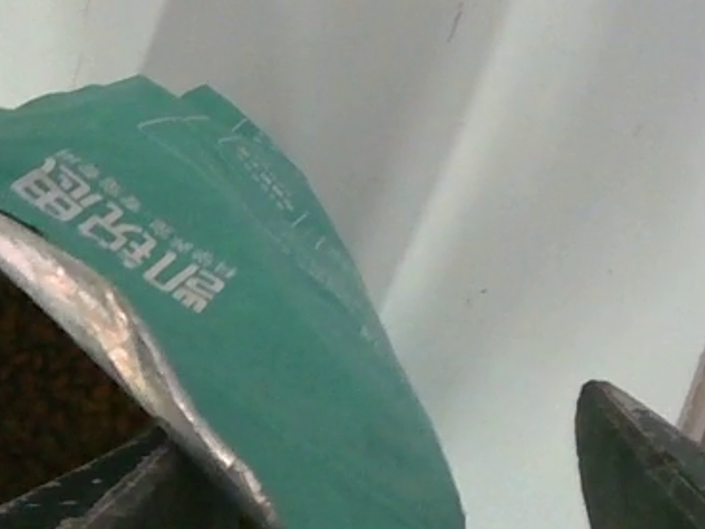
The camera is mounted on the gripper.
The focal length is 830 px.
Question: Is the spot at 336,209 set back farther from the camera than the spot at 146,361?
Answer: yes

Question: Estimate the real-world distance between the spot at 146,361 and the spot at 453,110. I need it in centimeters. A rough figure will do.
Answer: 42 cm

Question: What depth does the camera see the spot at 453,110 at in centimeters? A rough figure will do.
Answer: 51 cm

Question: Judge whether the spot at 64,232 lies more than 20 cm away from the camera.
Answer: no

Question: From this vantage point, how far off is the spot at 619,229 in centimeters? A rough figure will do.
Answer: 53 cm

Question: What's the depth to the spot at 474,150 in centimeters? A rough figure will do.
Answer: 51 cm

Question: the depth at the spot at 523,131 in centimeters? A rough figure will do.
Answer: 52 cm

